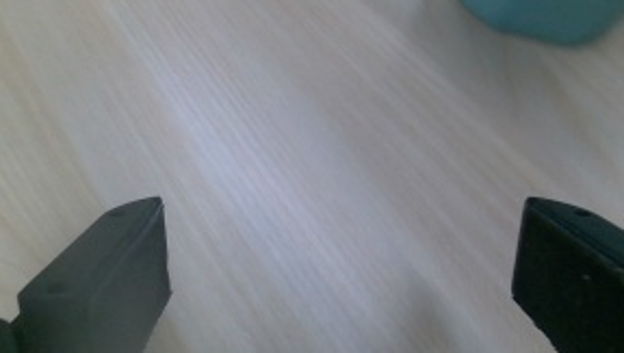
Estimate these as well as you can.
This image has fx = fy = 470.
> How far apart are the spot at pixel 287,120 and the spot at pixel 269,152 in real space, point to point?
1.3 centimeters
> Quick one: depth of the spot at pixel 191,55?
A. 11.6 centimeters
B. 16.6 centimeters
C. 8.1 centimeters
B.
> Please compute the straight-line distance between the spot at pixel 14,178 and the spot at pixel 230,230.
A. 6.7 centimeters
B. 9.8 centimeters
A.
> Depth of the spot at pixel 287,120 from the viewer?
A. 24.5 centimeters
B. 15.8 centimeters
B.
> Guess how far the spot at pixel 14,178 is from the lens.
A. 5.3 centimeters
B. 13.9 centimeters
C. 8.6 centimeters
B.
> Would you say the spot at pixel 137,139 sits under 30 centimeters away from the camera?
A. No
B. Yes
B.
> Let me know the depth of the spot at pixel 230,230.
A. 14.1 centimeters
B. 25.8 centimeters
A.
